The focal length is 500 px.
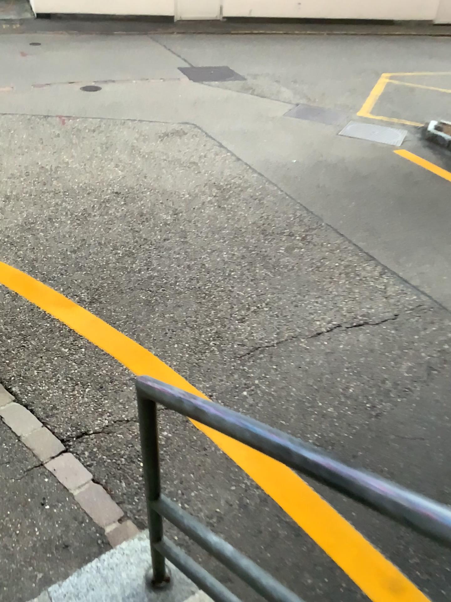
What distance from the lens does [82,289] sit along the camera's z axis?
303 centimetres

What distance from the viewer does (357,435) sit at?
7.31 feet

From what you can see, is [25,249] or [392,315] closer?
[392,315]

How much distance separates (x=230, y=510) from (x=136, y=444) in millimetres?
508

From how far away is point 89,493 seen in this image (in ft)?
6.35

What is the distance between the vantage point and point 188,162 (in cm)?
465

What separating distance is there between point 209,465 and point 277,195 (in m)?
2.64

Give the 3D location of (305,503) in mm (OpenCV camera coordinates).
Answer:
(323, 833, 1984)

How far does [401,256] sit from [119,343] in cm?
206

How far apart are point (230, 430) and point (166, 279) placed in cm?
241

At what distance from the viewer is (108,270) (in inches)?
126

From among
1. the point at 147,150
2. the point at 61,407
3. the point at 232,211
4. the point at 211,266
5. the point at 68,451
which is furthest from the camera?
the point at 147,150

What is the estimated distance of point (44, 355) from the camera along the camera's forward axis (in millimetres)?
2564

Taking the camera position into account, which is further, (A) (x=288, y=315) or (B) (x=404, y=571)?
(A) (x=288, y=315)

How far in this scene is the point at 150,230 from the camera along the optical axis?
11.9 feet

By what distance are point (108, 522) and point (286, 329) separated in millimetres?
1387

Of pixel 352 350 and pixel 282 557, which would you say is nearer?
pixel 282 557

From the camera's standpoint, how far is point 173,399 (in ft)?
3.03

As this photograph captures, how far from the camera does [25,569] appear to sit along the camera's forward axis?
1690 mm

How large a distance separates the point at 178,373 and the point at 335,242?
170cm

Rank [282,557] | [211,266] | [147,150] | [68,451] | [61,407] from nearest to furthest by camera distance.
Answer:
[282,557] < [68,451] < [61,407] < [211,266] < [147,150]

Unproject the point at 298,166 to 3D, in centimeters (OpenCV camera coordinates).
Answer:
(69, -120, 467)

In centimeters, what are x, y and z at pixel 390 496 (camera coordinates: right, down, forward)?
(20, 24, 60)
